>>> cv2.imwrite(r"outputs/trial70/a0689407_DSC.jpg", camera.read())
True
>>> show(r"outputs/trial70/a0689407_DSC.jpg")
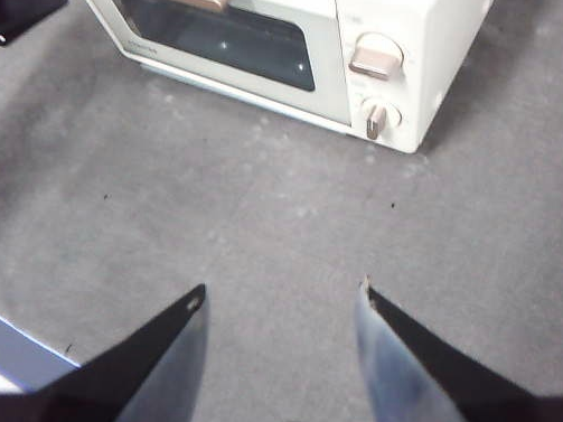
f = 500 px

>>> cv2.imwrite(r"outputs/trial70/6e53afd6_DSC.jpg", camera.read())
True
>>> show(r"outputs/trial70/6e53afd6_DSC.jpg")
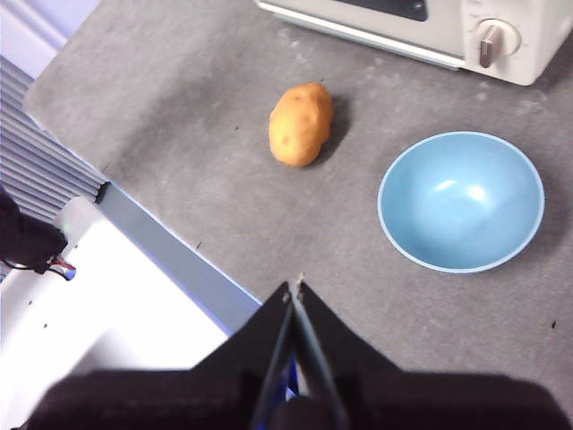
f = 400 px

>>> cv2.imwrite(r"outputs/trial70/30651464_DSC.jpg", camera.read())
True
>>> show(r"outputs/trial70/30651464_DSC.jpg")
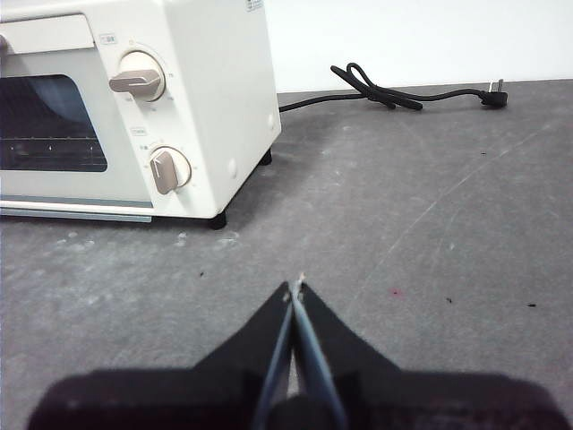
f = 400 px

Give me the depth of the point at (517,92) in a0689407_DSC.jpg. 50.7cm
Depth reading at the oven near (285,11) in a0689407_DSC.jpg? 38.1cm
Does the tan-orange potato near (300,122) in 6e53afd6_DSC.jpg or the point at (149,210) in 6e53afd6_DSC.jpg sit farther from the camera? The point at (149,210) in 6e53afd6_DSC.jpg
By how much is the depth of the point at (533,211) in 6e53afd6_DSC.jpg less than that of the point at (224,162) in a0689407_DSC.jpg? 23.2cm
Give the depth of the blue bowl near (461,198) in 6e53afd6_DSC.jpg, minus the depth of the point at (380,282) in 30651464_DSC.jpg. 6.3cm
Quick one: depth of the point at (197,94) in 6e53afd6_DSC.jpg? 57.8cm
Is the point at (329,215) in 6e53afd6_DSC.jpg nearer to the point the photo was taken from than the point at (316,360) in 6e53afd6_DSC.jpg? No
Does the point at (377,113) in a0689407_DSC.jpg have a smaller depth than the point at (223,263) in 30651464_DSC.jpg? No
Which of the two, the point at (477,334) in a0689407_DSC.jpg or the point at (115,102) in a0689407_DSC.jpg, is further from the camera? The point at (115,102) in a0689407_DSC.jpg
